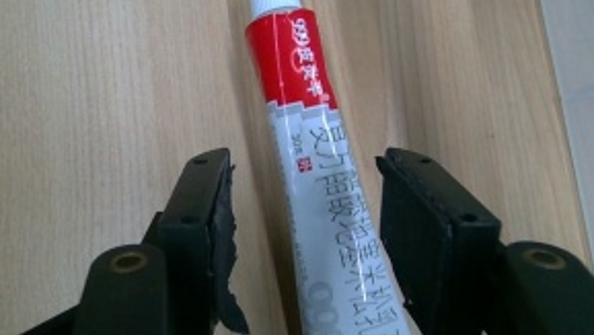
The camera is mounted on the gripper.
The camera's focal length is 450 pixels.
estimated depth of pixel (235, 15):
14.1 cm
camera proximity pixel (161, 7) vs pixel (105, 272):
Pixel (105, 272)
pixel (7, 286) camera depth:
12.5 cm
